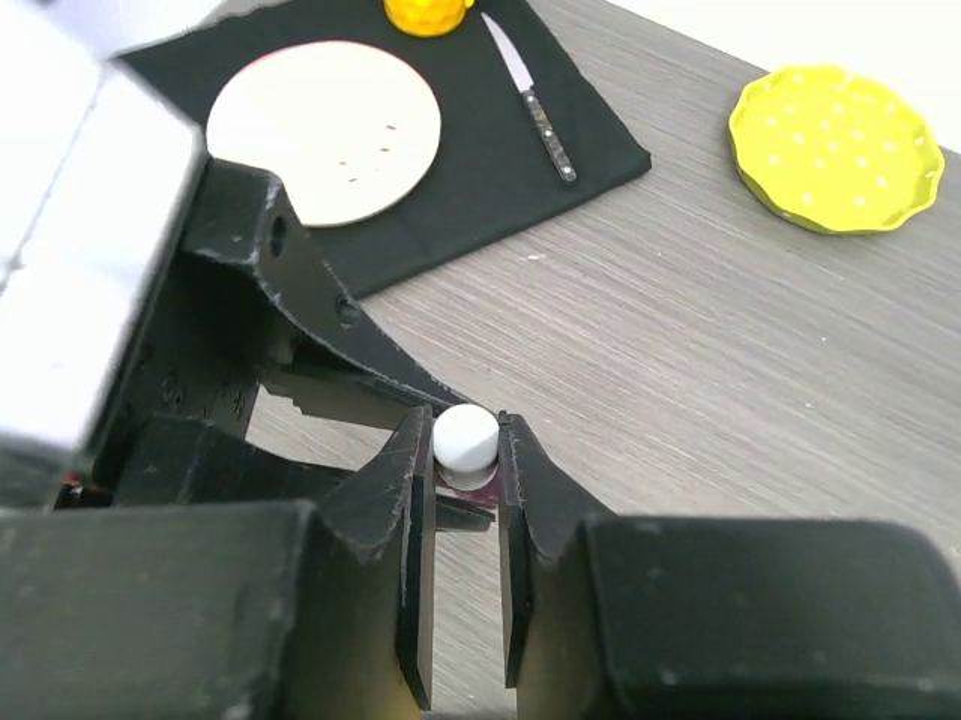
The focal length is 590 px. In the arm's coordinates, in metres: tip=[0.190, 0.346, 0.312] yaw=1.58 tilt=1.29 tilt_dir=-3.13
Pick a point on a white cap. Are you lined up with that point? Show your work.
White cap: pixel (466, 428)
Going straight down, the gripper lands at: (471, 430)
Offset right in the image ≈ -0.001 m
Offset up in the image ≈ -0.006 m
Image right, in the arm's axes = (cos(yaw), sin(yaw)) = (cos(1.58), sin(1.58)) = (-0.009, 1.000)
Image up, in the arm's axes = (-sin(yaw), cos(yaw)) = (-1.000, -0.009)
Move = offset right × image right + offset up × image up = -0.001 × (-0.009, 1.000) + (-0.006) × (-1.000, -0.009) = (0.006, -0.001) m
New position = tip + move = (0.190, 0.346) + (0.006, -0.001) = (0.196, 0.345) m
Length of the move = √(0.006² + (-0.001)²) = 0.006 m
Lined up (within 0.02 m)? 0.006 < 0.02, so yes
